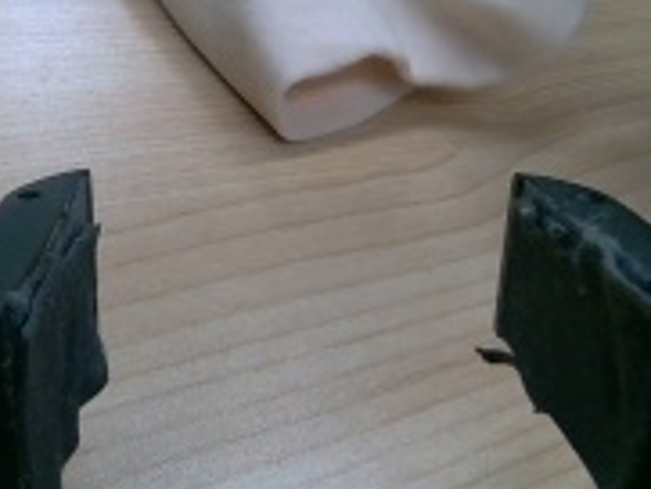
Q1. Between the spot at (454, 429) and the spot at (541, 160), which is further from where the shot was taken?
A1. the spot at (541, 160)

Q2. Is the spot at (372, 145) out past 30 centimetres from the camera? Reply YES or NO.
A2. NO

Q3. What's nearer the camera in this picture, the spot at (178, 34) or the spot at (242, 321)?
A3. the spot at (242, 321)

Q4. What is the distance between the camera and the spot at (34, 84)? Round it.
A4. around 17 centimetres

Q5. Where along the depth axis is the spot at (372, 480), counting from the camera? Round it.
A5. around 13 centimetres

